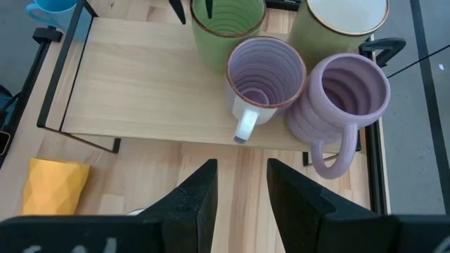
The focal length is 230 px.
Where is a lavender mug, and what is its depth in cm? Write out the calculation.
Location: (354, 92)
Opposite edges: (311, 149), (368, 59)
Size in pixels = √((368 - 311)² + (149 - 59)²) = 107 px
Actual size ≈ 12.6 cm
Distance from the camera = focal length · actual size / size in pixels = 230 · 12.6 / 107 = 27.1 cm
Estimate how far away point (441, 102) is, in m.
1.570
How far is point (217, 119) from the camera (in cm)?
33.2
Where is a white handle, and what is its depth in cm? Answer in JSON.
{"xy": [247, 121], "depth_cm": 24.3}
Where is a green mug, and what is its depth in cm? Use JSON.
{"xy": [228, 11], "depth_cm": 28.1}
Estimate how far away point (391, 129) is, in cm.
147.7
